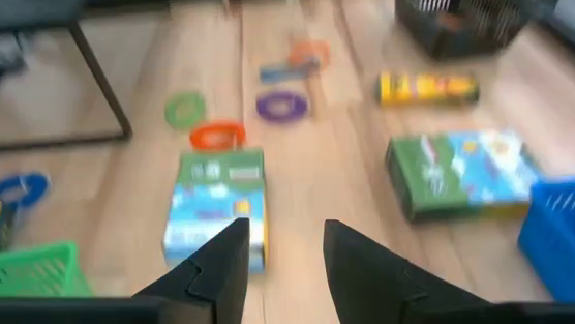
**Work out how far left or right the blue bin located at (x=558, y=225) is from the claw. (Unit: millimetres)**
163 millimetres right

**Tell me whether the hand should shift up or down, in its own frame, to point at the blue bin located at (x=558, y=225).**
down

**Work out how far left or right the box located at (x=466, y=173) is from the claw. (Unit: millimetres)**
150 millimetres right

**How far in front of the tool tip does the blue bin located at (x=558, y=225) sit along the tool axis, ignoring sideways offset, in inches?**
about 3.0 inches

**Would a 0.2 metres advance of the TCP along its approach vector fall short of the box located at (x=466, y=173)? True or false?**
false

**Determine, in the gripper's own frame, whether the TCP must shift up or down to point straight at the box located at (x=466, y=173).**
down

